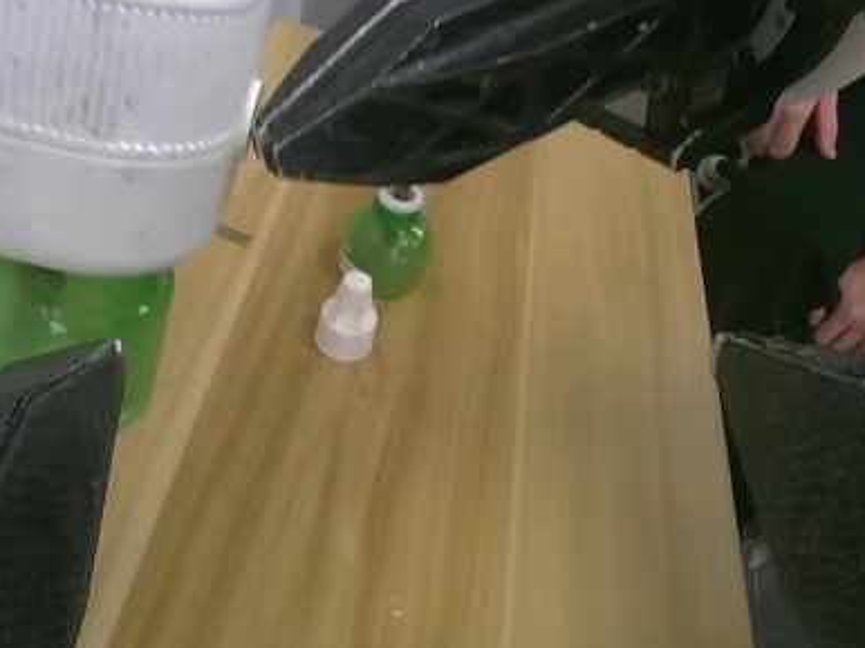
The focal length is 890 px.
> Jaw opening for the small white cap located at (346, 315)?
2.7 centimeters
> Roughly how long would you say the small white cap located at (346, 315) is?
4.2 centimeters
